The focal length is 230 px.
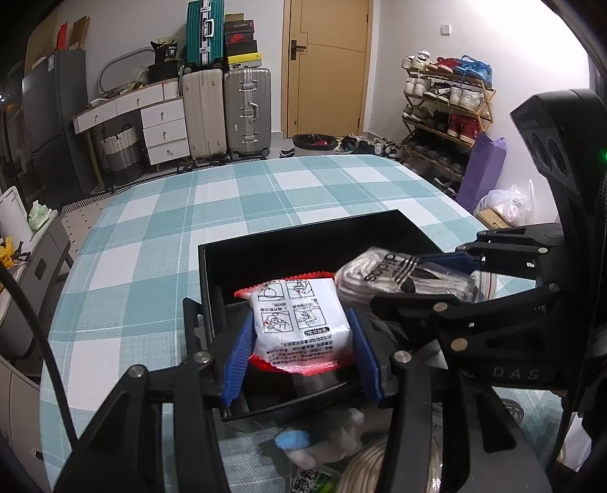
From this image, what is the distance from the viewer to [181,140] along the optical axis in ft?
4.785

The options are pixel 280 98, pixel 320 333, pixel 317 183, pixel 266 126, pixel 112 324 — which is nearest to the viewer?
pixel 320 333

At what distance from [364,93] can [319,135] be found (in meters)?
1.406

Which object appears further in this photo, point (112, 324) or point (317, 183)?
point (317, 183)

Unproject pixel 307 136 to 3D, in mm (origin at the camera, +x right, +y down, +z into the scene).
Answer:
(28, -679, 1252)

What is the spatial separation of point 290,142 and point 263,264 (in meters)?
2.173

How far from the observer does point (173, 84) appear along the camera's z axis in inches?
45.65

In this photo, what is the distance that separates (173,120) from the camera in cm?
132.7

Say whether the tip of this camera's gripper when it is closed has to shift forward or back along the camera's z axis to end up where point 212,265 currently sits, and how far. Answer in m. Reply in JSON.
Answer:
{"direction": "forward", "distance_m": 0.032}

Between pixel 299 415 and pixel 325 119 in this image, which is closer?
pixel 299 415

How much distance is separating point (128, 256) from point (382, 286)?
0.300m

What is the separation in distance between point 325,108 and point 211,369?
253.7 cm

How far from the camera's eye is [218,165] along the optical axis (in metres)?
1.632

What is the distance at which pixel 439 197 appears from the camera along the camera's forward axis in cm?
40.7

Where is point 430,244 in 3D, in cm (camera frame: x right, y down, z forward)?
(10.6, -0.6, 17.2)

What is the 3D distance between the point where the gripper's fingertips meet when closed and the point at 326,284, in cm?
2.1

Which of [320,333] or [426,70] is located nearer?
[320,333]

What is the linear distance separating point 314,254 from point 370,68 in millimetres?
2646

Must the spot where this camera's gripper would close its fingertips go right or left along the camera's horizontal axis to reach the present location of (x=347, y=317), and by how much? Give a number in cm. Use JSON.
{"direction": "right", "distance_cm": 2.4}

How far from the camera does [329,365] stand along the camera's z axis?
0.108 m

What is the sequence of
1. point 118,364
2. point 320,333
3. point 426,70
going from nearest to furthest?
point 320,333 < point 118,364 < point 426,70

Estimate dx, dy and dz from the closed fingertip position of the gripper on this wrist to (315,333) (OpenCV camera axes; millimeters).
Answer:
(6, 3, -25)

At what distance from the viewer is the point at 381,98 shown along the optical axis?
1946 mm

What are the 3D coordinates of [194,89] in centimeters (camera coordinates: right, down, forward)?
(-76.4, -115.5, 122.1)

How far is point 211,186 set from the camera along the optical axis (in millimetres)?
388

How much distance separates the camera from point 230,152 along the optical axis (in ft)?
5.469

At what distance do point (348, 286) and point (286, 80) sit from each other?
2.315 metres
